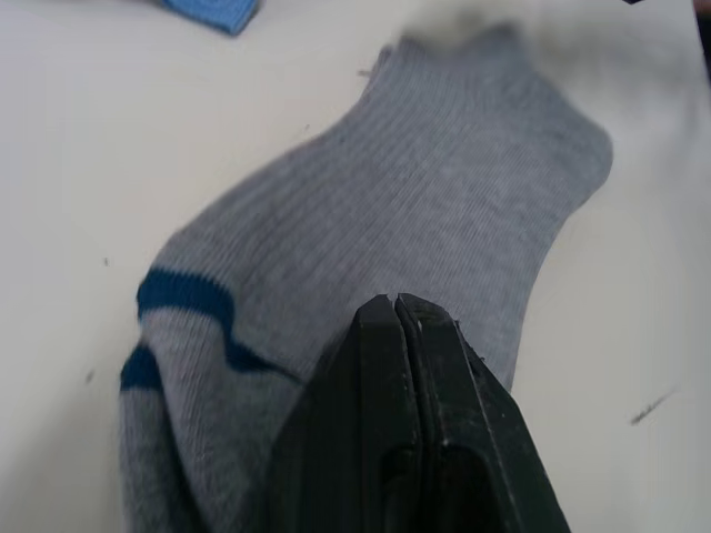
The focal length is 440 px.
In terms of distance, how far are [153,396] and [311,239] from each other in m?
0.05

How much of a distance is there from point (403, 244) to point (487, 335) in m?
0.03

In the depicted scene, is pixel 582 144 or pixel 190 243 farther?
pixel 582 144

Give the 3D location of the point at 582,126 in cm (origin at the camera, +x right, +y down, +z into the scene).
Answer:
(8.7, -5.3, 16.6)

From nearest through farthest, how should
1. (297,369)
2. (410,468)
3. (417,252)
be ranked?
(410,468) < (297,369) < (417,252)

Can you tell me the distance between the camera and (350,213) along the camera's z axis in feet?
0.36

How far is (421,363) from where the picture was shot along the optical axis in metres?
0.07

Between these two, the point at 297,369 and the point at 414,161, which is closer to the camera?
the point at 297,369

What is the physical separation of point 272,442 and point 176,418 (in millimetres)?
16

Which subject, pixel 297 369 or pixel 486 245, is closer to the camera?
pixel 297 369

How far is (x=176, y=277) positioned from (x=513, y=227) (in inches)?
3.57

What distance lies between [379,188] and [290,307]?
4.4cm

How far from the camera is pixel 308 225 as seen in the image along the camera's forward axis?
104 mm

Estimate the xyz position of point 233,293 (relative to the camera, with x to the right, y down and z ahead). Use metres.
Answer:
(-0.024, 0.006, 0.086)

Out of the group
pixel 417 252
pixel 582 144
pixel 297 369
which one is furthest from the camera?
pixel 582 144

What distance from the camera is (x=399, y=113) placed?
13.7 centimetres

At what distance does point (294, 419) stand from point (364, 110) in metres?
0.10

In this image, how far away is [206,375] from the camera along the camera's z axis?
2.81 inches

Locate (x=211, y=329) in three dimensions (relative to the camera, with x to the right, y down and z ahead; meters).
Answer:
(-0.025, 0.011, 0.077)

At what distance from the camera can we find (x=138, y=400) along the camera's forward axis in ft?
0.22

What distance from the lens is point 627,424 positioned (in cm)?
12.2

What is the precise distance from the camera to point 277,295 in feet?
0.30

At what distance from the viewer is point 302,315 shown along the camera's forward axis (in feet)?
0.30
